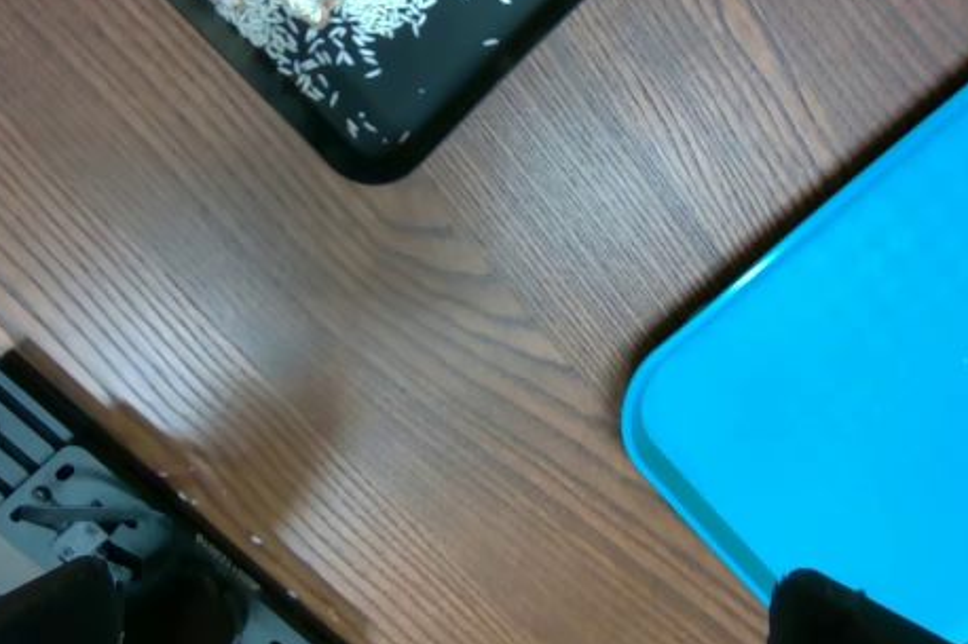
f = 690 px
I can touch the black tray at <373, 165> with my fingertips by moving 4 cm to the left, 1 cm up and 25 cm forward.
